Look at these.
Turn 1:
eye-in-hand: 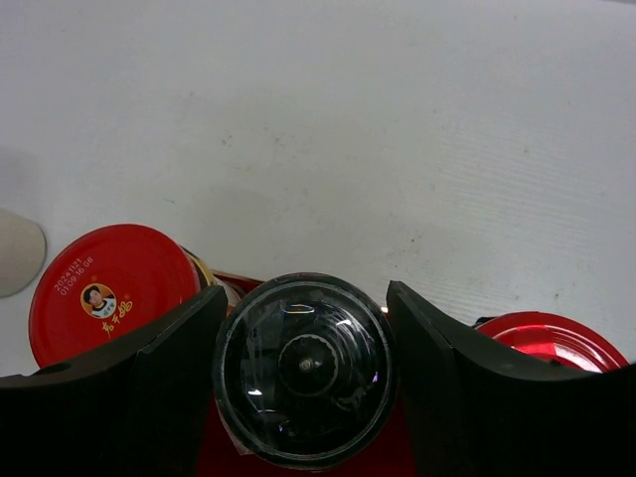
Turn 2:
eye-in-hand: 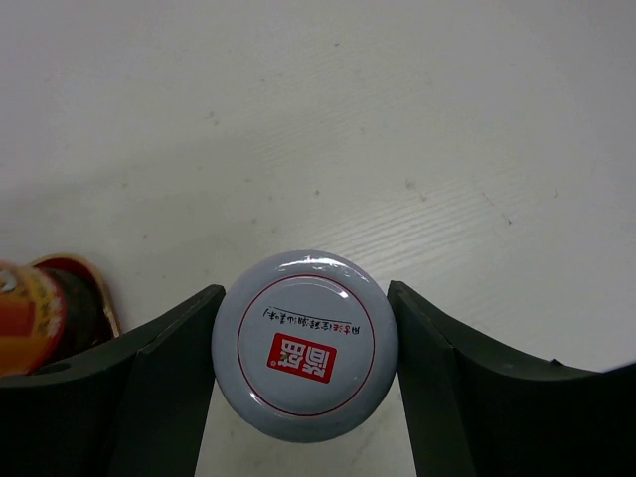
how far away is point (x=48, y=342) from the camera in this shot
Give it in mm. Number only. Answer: 190
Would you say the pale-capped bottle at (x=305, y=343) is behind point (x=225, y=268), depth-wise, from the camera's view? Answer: No.
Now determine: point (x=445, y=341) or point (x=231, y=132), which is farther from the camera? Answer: point (x=231, y=132)
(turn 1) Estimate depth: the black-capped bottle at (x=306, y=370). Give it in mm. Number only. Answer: 125
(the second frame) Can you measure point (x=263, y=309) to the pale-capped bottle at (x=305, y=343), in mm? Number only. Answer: 17
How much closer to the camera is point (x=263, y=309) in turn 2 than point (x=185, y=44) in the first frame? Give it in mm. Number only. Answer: 233
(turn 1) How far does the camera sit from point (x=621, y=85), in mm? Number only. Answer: 310
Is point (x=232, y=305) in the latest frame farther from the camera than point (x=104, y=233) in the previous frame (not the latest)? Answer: No.
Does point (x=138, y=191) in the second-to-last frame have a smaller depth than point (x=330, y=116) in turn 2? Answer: No.
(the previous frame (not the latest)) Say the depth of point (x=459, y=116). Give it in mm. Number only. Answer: 313
